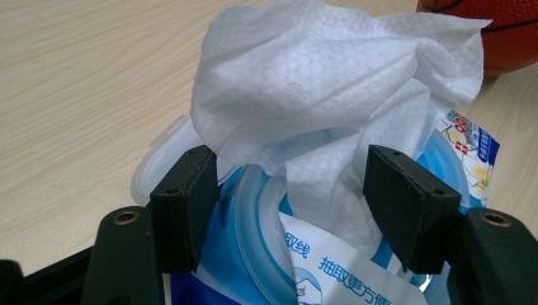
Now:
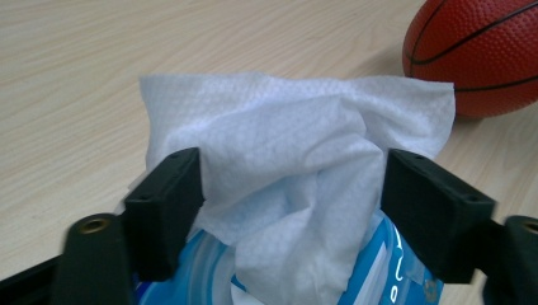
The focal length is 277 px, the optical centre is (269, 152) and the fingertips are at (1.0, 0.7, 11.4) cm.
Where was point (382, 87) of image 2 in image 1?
[412, 25]
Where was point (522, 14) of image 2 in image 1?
out of view
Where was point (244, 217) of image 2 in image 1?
[284, 150]
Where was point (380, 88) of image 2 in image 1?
[408, 26]
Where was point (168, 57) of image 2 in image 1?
[176, 36]
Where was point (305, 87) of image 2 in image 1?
[340, 18]
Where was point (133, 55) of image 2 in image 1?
[141, 34]
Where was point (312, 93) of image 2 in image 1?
[347, 27]
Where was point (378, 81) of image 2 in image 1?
[409, 19]
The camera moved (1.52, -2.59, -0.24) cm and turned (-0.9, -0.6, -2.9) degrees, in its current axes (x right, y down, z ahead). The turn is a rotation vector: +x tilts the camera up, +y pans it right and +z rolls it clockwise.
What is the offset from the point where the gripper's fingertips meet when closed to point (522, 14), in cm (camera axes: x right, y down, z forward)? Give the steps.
Match in image 1: out of view, so can't triangulate
Depth by eye ≈ 18.7 cm
Right of the camera = (x - centre x) * depth / focal length = (522 - 269) * 18.7 / 277 = 17.1 cm
Down from the camera = (y - centre y) * depth / focal length = (14 - 152) * 18.7 / 277 = -9.3 cm
From the fingertips = (right, down, depth) - fingertips = (17.1, -9.3, 18.7) - (1.0, 0.7, 11.4) = (16.1, -10.0, 7.3) cm
If I closed now, would that point be between the fingertips? no
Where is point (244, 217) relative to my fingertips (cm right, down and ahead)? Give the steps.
Match in image 1: (284, 150)
Lens distortion: small
Corrected for the turn = (284, 150) rotated by (0.9, 0.6, 2.9) degrees = (287, 146)
Shift in y = 146 - 217 = -71 px
Pixels from centre = 146 - 152 = -6 px
Depth = (focal length * move down - pixels from centre * move ahead) / shift = (277 * (-2.59) - (-6) * (-0.24)) / (-71) = (-717.43 - 1.44) / (-71) = -718.87 / (-71) = 10.1 cm
Right of the camera = (x - centre x) * depth / focal length = (244 - 269) * 10.1 / 277 = -0.9 cm
Down from the camera = (y - centre y) * depth / focal length = (217 - 152) * 10.1 / 277 = 2.4 cm
From the fingertips = (right, down, depth) - fingertips = (-0.9, 2.4, 10.1) - (1.0, 0.7, 11.4) = (-1.9, 1.7, -1.3) cm
If I closed now, would that point be between the fingertips? maybe
